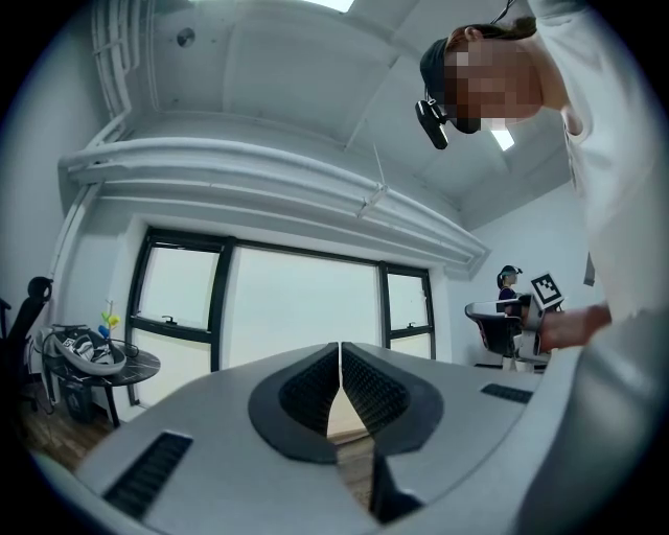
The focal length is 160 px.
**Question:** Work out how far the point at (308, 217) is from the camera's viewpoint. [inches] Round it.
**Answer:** 55 inches

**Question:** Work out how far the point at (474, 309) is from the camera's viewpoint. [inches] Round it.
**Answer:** 10 inches

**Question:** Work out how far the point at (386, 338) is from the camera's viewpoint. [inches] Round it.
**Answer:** 64 inches

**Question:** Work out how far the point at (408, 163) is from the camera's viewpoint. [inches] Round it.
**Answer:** 81 inches

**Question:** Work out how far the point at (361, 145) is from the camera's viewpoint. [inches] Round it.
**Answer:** 72 inches

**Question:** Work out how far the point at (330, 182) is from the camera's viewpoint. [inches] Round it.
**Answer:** 40 inches

